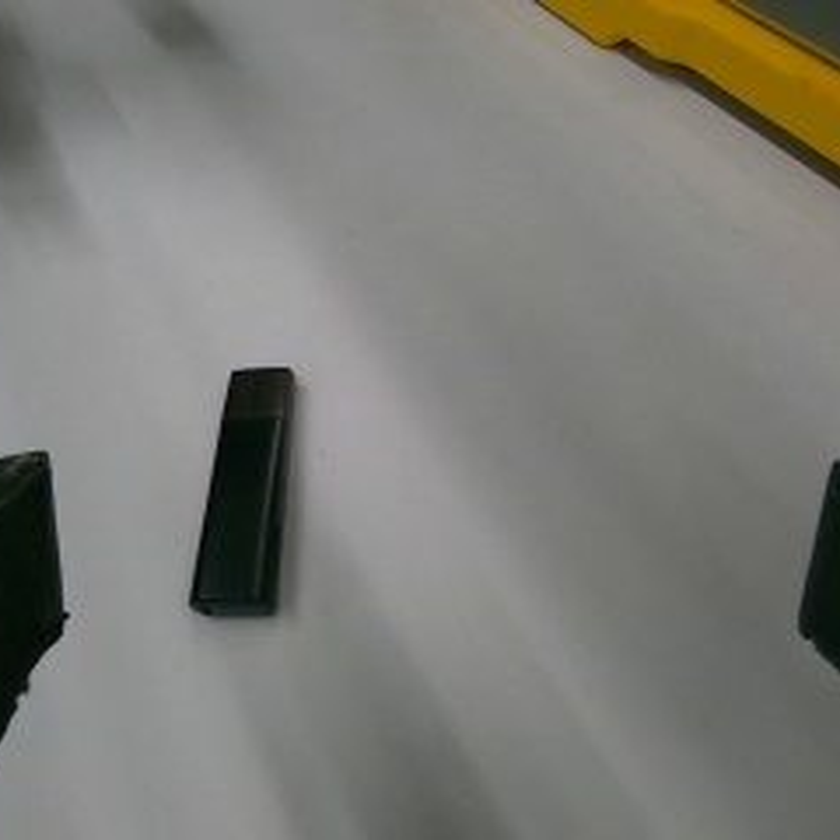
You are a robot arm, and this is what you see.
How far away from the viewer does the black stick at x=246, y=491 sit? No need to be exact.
Close to 7in.
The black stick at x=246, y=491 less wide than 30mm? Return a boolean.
true
